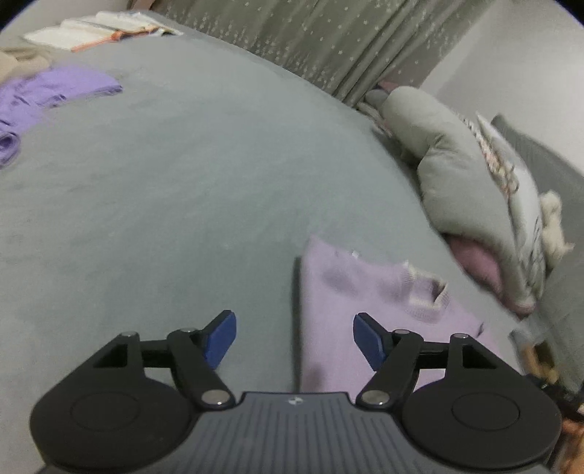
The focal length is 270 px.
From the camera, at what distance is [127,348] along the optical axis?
0.078 metres

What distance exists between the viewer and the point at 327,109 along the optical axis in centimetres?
89.1

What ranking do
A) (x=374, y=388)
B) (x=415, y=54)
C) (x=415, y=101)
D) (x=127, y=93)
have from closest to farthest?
(x=374, y=388) → (x=127, y=93) → (x=415, y=101) → (x=415, y=54)

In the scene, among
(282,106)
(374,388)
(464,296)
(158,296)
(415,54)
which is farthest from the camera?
(415,54)

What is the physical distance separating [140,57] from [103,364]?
0.681 meters

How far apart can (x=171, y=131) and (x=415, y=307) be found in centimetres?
40.1

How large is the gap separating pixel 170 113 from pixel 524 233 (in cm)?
86.5

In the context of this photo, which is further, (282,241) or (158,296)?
(282,241)

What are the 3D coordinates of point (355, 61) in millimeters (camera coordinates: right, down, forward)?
(499, -1554, 1767)

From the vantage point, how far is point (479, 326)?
396 mm

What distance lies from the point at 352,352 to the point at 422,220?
1.761 ft

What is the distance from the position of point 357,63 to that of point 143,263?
231.4 centimetres

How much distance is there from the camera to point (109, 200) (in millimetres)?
198

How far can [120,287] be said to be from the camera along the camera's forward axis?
16.3 centimetres

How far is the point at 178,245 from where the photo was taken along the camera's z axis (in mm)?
213

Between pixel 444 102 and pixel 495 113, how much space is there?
624 millimetres

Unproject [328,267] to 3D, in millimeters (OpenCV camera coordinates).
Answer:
(32, 13, 257)

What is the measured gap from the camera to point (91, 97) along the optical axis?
262 millimetres

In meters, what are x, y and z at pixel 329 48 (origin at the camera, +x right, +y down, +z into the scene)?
(0.274, -1.609, 1.683)

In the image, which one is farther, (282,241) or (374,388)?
(282,241)

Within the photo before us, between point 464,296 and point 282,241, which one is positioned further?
point 464,296

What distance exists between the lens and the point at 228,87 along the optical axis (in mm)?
532

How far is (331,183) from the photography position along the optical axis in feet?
1.506
